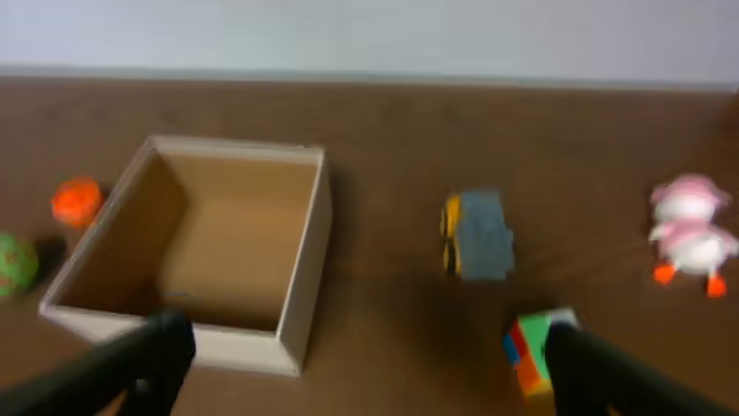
Tool tip moves 70 millimetres along its heading. Still short of the coloured cube at <534, 349> afterwards? -> yes
lateral/vertical alignment correction for the coloured cube at <534, 349>
(in millimeters) -> 136 to the right, 161 down
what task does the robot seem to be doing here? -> Probably picking up the cube, maybe to box it
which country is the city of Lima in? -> Peru
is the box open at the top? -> Yes, it's open at the top.
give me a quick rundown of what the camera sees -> A brown surface holds an open white box on the left, with an orange and a green round object beside it. A grey and yellow toy, a multicoloured cube and a pink and white plush toy are spread out to the right. Dark gripper fingers show at the bottom edge, and there's a pale strip along the top.
